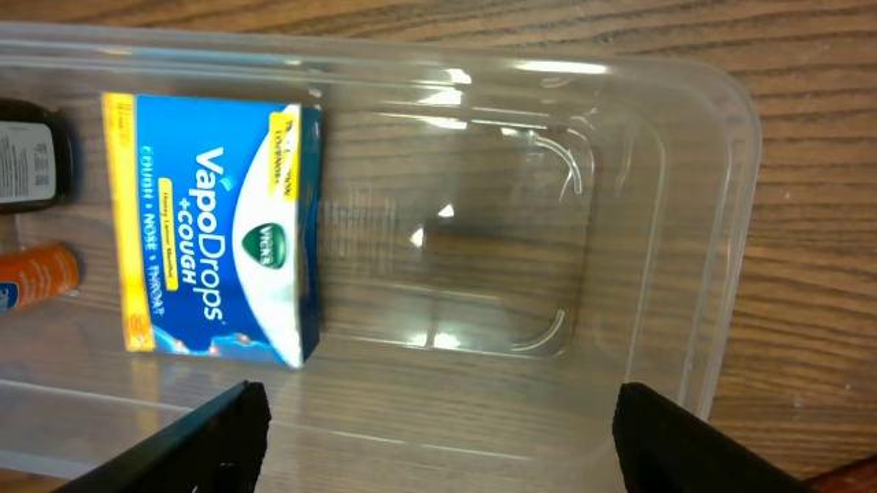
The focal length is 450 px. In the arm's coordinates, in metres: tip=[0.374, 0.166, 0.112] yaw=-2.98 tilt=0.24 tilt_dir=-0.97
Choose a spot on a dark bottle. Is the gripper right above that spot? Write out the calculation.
Dark bottle: pixel (34, 136)
Where the gripper would land: (462, 264)
Gap right in the image ~ -0.197 m
Gap up in the image ~ 0.058 m
Image right, in the arm's axes = (cos(yaw), sin(yaw)) = (cos(-2.98), sin(-2.98)) = (-0.987, -0.161)
Image up, in the arm's axes = (-sin(yaw), cos(yaw)) = (0.161, -0.987)
Move = gap right * image right + gap up * image up = -0.197 * (-0.987, -0.161) + 0.058 * (0.161, -0.987) = (0.204, -0.026) m
Target = tip + move = (0.374, 0.166) + (0.204, -0.026) = (0.578, 0.140) m
Distance to move = sqrt(0.204**2 + (-0.026)**2) = 0.206 m
Lined up (within 0.02 m)? 0.206 >= 0.02, so no
